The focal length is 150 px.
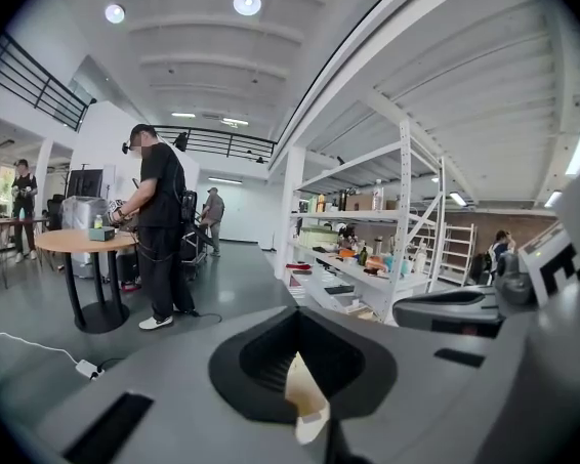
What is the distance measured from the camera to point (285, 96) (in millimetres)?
4242

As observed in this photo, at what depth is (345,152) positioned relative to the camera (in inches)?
106.53

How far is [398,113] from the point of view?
1285 mm

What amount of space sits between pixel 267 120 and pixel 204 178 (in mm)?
3646

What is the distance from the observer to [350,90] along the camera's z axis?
1.078 metres

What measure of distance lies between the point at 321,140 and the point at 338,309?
262.2 centimetres

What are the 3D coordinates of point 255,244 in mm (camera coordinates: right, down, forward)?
(-1213, 437, 5394)

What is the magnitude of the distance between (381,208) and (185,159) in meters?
3.367

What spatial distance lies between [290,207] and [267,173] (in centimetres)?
244.9

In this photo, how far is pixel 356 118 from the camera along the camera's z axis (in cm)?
171.0

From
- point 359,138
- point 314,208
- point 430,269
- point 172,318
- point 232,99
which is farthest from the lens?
point 232,99

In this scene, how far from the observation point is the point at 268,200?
545.2cm

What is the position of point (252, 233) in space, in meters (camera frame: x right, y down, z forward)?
(-1.330, 0.038, 5.428)

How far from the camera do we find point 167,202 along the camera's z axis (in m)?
0.934

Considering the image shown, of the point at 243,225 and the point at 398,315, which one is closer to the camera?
the point at 398,315

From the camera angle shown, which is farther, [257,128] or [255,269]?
[257,128]

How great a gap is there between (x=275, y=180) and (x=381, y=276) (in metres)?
4.466

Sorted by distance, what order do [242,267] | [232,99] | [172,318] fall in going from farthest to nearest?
[232,99]
[242,267]
[172,318]

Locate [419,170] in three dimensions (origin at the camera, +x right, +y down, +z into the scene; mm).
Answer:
(1013, -485, 942)

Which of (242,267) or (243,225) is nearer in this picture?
(242,267)

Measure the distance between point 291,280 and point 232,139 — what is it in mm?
4227

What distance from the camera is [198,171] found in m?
2.758

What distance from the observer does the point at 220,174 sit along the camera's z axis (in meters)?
4.795
